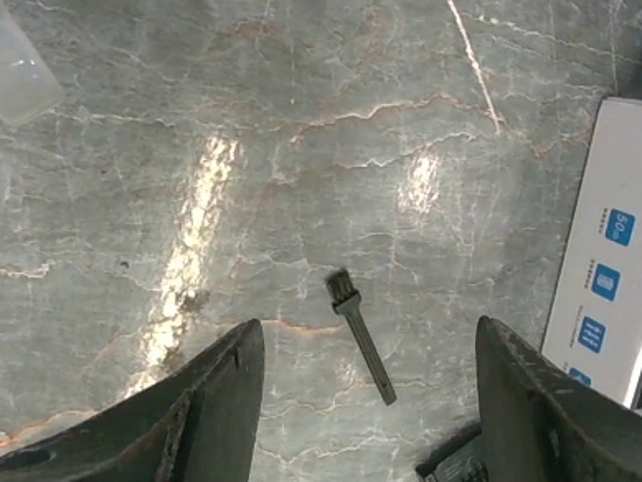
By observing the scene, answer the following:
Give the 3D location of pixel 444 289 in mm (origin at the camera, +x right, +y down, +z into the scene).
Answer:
(61, 24, 312)

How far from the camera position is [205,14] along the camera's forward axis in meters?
0.225

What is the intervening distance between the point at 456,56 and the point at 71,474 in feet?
0.804

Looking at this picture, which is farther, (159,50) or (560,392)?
(159,50)

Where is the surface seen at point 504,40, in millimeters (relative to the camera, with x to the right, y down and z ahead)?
(81, -89, 281)

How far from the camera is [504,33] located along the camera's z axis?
280 mm

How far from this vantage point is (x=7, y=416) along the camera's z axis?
0.240 metres

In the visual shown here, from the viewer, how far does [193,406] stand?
0.094 m

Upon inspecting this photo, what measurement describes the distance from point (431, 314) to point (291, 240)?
0.088 metres

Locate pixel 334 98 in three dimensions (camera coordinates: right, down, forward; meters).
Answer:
(0.006, -0.056, 0.255)

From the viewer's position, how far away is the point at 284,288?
27.3cm

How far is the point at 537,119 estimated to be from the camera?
0.303 metres

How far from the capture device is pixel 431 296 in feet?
1.014

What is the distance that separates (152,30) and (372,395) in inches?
7.48

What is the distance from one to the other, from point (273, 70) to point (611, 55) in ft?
0.586

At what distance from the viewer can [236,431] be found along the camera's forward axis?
119 mm

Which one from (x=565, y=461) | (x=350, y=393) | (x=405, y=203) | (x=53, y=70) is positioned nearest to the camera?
(x=565, y=461)

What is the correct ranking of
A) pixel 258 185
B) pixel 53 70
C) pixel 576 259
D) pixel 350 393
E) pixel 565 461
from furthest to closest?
pixel 576 259
pixel 350 393
pixel 258 185
pixel 53 70
pixel 565 461

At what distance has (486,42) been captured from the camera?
0.277 m

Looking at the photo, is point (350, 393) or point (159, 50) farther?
point (350, 393)

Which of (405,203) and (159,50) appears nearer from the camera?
(159,50)

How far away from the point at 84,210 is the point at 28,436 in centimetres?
8.8

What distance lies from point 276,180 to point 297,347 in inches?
3.00
